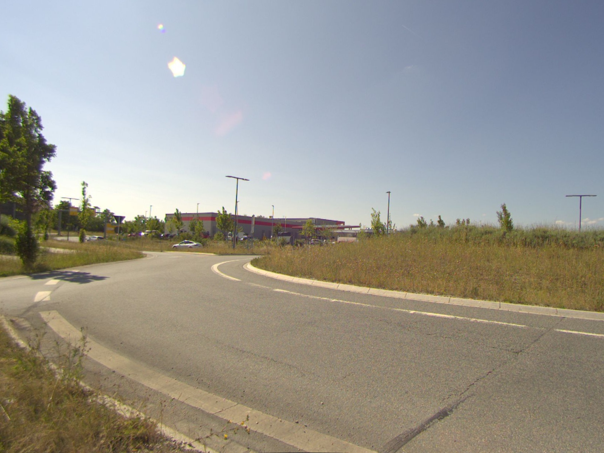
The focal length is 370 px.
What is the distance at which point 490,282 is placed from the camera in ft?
33.2

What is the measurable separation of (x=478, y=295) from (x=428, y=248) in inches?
185

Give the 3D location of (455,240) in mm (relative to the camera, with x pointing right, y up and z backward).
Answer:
(6149, -536, -14792)

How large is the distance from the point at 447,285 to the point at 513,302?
1829 millimetres

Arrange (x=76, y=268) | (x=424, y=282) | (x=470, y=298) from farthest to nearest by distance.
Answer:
(x=76, y=268) > (x=424, y=282) > (x=470, y=298)

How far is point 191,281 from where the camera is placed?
34.1 feet

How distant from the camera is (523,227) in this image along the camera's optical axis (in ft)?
48.1

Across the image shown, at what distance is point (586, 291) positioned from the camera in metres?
7.68

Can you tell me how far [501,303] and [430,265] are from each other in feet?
12.2

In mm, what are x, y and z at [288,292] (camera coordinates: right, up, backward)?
(-319, -1545, -9085)

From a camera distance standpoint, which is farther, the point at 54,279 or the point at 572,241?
the point at 572,241

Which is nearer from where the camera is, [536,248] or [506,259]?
[506,259]

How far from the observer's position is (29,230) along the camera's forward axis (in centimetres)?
1422

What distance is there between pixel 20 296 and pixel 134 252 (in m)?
15.7

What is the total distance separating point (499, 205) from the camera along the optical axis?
17130mm

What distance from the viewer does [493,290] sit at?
9.44 meters

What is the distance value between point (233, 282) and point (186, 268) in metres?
4.29

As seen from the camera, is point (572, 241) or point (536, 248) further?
point (572, 241)

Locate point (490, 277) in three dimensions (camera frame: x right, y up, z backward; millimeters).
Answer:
(5292, -1369, -10363)

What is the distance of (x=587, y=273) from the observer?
980 cm

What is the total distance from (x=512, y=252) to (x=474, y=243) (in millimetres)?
1778

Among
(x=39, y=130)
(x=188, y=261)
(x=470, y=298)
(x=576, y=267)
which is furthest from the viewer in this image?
(x=188, y=261)

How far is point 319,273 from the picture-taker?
10924 millimetres
